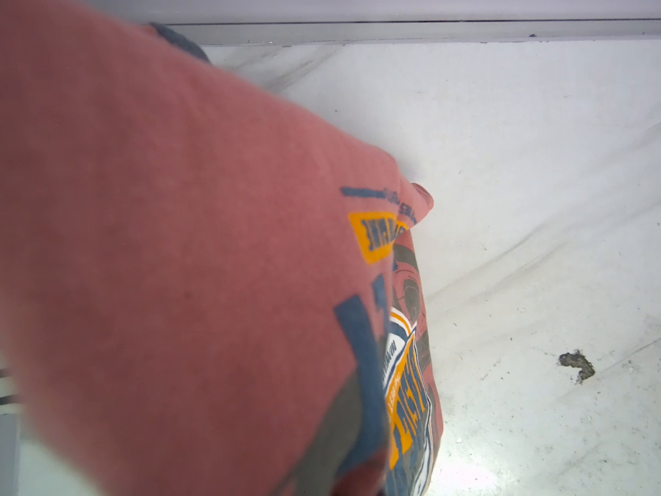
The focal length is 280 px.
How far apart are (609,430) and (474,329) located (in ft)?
0.458

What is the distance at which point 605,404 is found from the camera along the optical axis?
10.01 inches

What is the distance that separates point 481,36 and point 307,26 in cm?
16.1

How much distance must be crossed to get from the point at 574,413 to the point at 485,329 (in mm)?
102

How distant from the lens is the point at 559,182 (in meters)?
0.255

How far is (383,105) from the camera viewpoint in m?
0.258

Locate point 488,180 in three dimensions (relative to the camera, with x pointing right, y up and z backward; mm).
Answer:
(141, 57, -256)

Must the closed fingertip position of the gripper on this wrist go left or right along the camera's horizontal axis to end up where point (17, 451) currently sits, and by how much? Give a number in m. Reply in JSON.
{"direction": "left", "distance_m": 0.309}

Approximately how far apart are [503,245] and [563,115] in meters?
0.120

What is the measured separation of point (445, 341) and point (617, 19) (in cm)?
31.9

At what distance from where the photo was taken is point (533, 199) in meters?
0.255

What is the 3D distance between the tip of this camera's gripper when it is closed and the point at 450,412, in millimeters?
216

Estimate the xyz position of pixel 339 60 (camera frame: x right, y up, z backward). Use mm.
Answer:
(8, 164, -259)

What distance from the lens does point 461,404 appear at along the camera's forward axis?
0.256m

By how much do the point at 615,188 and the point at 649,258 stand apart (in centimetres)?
6.4

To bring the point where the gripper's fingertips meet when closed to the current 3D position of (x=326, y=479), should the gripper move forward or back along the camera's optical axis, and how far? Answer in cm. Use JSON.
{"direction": "back", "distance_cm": 3.7}

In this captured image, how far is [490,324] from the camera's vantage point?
0.256 m

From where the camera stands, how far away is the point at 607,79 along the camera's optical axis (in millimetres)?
254

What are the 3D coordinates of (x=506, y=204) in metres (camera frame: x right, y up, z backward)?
(0.157, 0.036, -0.256)

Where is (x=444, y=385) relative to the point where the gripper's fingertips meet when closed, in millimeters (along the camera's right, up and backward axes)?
(107, -66, -162)

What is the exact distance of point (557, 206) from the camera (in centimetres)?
25.5

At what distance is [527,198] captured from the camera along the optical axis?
25.5 centimetres
